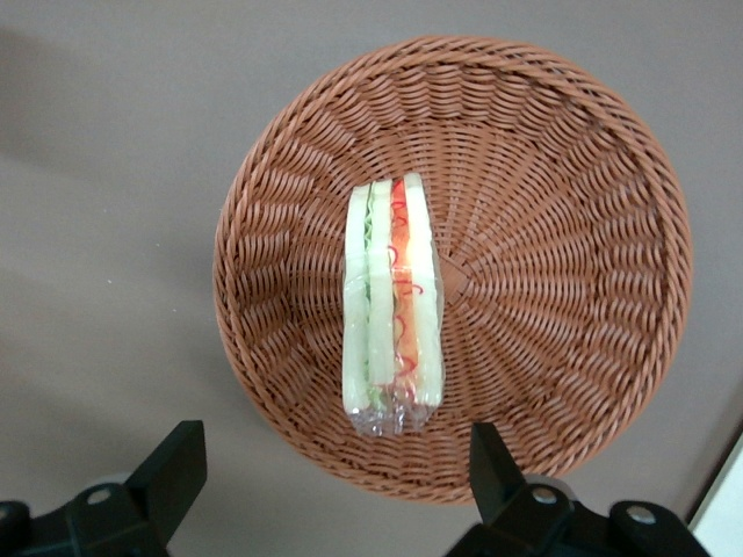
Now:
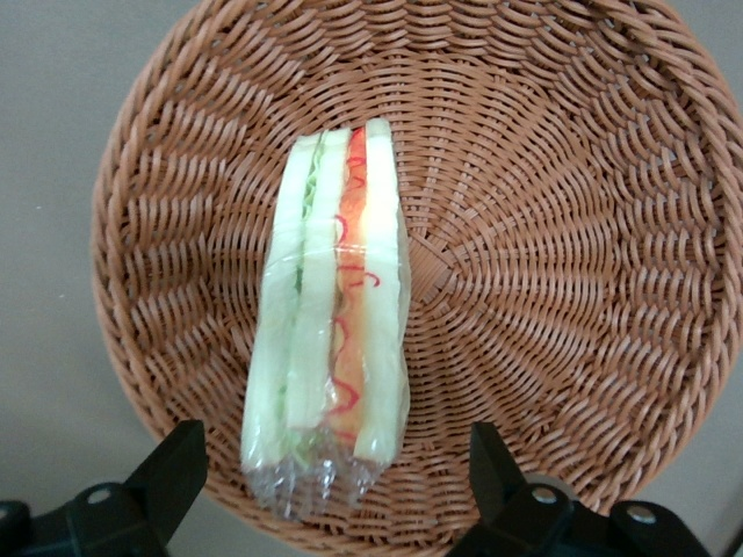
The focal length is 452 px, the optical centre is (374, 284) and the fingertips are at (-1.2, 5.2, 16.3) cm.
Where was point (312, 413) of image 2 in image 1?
[388, 374]
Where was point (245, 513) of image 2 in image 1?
[324, 464]
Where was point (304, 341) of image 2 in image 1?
[377, 331]
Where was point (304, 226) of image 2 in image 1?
[367, 255]
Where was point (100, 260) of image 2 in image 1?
[219, 281]
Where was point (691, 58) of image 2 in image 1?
[632, 126]
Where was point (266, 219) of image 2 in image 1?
[330, 247]
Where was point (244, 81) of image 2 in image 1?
[315, 150]
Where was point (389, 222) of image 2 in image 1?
[426, 249]
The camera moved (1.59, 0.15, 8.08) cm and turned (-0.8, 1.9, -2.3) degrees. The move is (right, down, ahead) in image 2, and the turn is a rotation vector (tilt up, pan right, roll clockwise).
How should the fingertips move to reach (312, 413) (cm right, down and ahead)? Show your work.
Match in image 1: (388, 374)
Lens distortion: small
With the camera's turn undone = (388, 374) rotated by (0.8, -1.9, 2.3) degrees = (370, 368)
Shift in x = 370 - 312 = 58 px
Pixels from centre = 370 - 374 = -4 px
Depth = (focal length * move right - pixels from centre * move ahead) / shift = (452 * 1.59 - (-4) * 8.08) / 58 = (718.68 - (-32.32)) / 58 = 751 / 58 = 12.9 cm
Right of the camera = (x - centre x) * depth / focal length = (312 - 374) * 12.9 / 452 = -1.8 cm
Down from the camera = (y - centre y) * depth / focal length = (413 - 284) * 12.9 / 452 = 3.7 cm
Offset = (right, down, depth) - fingertips = (-1.8, 3.7, 12.9) - (-1.2, 5.2, 16.3) = (-0.6, -1.5, -3.4) cm
Would the fingertips close on that exact spot? no
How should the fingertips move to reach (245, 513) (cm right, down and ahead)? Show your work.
Match in image 1: (324, 464)
Lens distortion: small
With the camera's turn undone = (324, 464) rotated by (0.8, -1.9, 2.3) degrees = (302, 455)
Shift in y = 455 - 513 = -58 px
Pixels from centre = 455 - 284 = 171 px
Depth = (focal length * move down - pixels from centre * move ahead) / shift = (452 * 0.15 - 171 * 8.08) / (-58) = (67.8 - 1381.68) / (-58) = -1313.88 / (-58) = 22.7 cm
Right of the camera: about -6.5 cm
Down from the camera: about 11.7 cm
Offset = (right, down, depth) - fingertips = (-6.5, 11.7, 22.7) - (-1.2, 5.2, 16.3) = (-5.3, 6.5, 6.4) cm
Would the fingertips close on that exact spot? no
